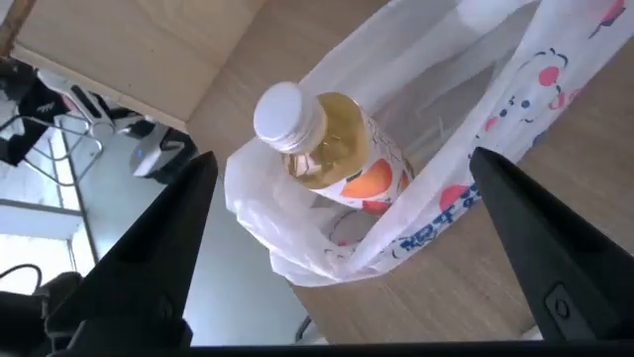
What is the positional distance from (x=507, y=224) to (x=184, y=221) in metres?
0.10

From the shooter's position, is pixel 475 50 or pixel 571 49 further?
pixel 475 50

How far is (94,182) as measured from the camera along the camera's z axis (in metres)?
2.32

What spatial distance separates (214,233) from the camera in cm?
154.3

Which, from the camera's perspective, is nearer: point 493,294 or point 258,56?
point 493,294

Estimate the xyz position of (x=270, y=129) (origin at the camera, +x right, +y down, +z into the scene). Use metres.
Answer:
(-0.027, -0.028, 0.192)

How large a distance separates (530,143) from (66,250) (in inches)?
111.04

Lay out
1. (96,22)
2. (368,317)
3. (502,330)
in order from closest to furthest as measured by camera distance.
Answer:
(502,330) → (368,317) → (96,22)

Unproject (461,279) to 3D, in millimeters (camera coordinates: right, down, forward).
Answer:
(122, 86, 271)

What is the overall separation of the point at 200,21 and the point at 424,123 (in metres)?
0.40

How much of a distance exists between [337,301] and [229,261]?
1203mm

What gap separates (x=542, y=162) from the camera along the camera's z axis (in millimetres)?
265

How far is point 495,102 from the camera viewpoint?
0.20m

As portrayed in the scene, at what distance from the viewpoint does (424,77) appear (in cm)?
32.5

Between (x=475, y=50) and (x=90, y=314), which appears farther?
(x=475, y=50)

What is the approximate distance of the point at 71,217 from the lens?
2.22m

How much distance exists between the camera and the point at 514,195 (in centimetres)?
9.2

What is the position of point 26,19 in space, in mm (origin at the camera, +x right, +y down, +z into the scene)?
(-366, -198, 400)

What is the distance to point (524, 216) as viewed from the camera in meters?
0.09

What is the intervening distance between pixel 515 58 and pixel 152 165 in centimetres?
163.0

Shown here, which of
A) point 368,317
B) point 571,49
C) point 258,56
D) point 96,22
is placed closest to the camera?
point 571,49

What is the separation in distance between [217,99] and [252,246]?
0.93m

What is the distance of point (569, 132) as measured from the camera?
0.26 metres
